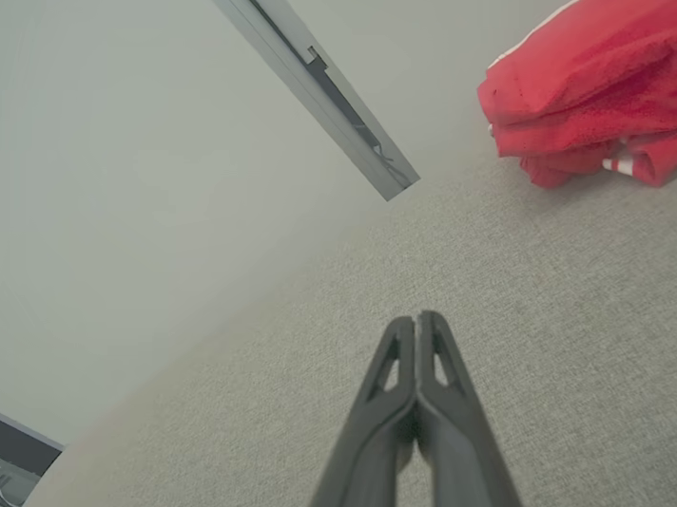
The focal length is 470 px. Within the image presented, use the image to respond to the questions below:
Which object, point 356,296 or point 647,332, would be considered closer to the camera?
point 647,332

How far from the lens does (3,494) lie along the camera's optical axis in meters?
1.51

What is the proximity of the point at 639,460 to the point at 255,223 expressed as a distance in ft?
2.38

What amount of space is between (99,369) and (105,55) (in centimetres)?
60.3

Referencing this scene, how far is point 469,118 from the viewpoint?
69.5 centimetres

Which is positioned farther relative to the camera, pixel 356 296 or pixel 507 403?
pixel 356 296

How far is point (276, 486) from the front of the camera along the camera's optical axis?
26.1 cm

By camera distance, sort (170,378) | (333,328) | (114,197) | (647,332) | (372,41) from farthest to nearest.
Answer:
(114,197) > (372,41) > (170,378) > (333,328) > (647,332)

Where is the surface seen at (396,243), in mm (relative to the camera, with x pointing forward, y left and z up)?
(370, -45, 8)

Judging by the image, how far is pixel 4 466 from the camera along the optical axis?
1.54m

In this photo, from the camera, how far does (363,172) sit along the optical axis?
764mm

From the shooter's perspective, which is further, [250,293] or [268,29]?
[250,293]

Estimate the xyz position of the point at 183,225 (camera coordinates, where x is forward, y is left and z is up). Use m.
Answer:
(0.826, 0.250, 0.044)

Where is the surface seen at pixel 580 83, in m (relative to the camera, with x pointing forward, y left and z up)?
(0.218, -0.117, 0.083)

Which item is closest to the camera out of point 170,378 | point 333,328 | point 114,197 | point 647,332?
point 647,332

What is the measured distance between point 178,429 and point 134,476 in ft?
0.17

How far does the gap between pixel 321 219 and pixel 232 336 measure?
365mm

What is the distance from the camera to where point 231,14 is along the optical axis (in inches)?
26.23

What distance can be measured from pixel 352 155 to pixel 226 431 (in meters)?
0.51

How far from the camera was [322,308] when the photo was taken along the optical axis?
375 mm

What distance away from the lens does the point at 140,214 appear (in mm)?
820

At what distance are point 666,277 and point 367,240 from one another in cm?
26.4

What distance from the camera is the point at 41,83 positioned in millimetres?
727
